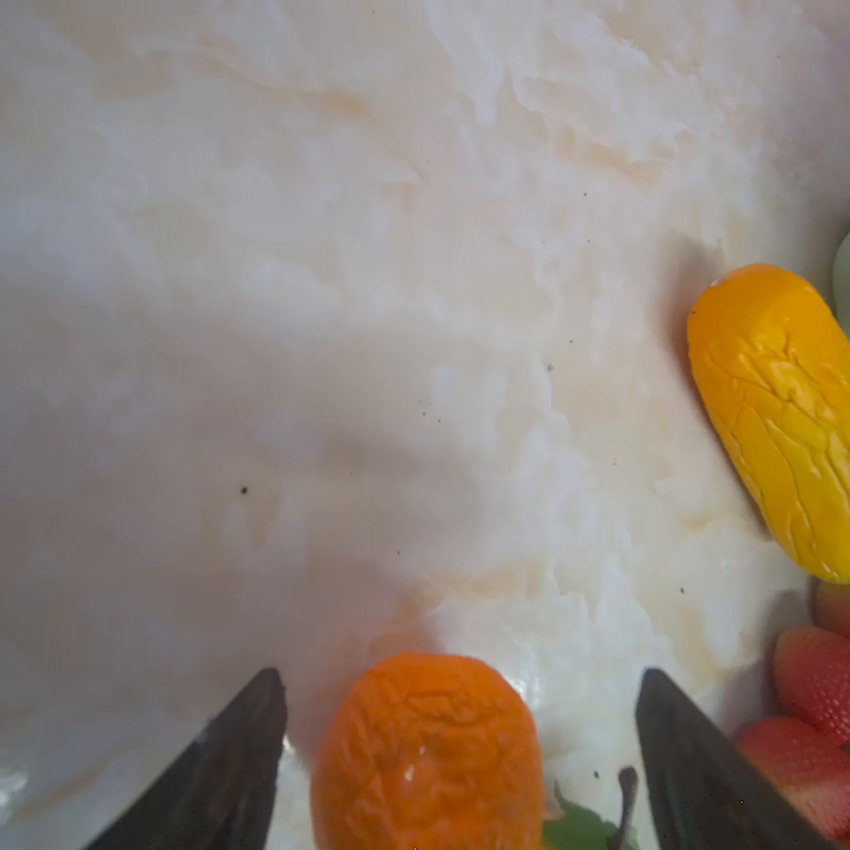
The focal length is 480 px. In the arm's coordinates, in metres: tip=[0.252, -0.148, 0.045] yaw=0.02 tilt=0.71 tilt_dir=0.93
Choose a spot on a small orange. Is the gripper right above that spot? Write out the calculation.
Small orange: at (429, 777)
Going straight down, the gripper lands at: (429, 673)
Gap right in the image ≈ -0.004 m
Gap up in the image ≈ -0.015 m
Image right, in the arm's axes = (cos(yaw), sin(yaw)) = (cos(0.02), sin(0.02)) = (1.000, 0.020)
Image up, in the arm's axes = (-sin(yaw), cos(yaw)) = (-0.020, 1.000)
Move = gap right × image right + gap up × image up = -0.004 × (1.000, 0.020) + (-0.015) × (-0.020, 1.000) = (-0.004, -0.015) m
Target = tip + move = (0.252, -0.148) + (-0.004, -0.015) = (0.248, -0.163) m
Distance to move = √((-0.004)² + (-0.015)²) = 0.016 m
Lined up (within 0.02 m)? 0.016 < 0.02, so yes
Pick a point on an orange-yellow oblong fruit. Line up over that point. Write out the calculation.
Orange-yellow oblong fruit: at (779, 376)
Going straight down, the gripper lands at: (429, 673)
Gap right in the image ≈ 0.122 m
Gap up in the image ≈ 0.070 m
Image right, in the arm's axes = (cos(yaw), sin(yaw)) = (cos(0.02), sin(0.02)) = (1.000, 0.020)
Image up, in the arm's axes = (-sin(yaw), cos(yaw)) = (-0.020, 1.000)
Move = gap right × image right + gap up × image up = 0.122 × (1.000, 0.020) + 0.070 × (-0.020, 1.000) = (0.121, 0.072) m
Target = tip + move = (0.252, -0.148) + (0.121, 0.072) = (0.373, -0.076) m
Distance to move = √(0.121² + 0.072²) = 0.141 m
Lined up before moving (within 0.02 m)? 0.141 ≥ 0.02, so no
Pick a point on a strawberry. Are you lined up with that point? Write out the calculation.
Strawberry: at (831, 686)
Going straight down, the gripper lands at: (429, 673)
Gap right in the image ≈ 0.171 m
Gap up in the image ≈ -0.038 m
Image right, in the arm's axes = (cos(yaw), sin(yaw)) = (cos(0.02), sin(0.02)) = (1.000, 0.020)
Image up, in the arm's axes = (-sin(yaw), cos(yaw)) = (-0.020, 1.000)
Move = gap right × image right + gap up × image up = 0.171 × (1.000, 0.020) + (-0.038) × (-0.020, 1.000) = (0.172, -0.035) m
Target = tip + move = (0.252, -0.148) + (0.172, -0.035) = (0.424, -0.183) m
Distance to move = √(0.172² + (-0.035)²) = 0.176 m
Lined up (within 0.02 m)? 0.176 ≥ 0.02, so no
